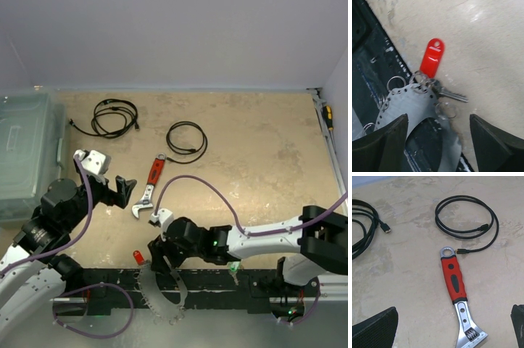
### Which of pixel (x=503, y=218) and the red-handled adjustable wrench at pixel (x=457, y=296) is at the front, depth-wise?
The red-handled adjustable wrench at pixel (x=457, y=296).

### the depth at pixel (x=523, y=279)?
Roughly 0.415 m.

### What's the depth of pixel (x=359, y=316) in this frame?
Roughly 0.396 m.

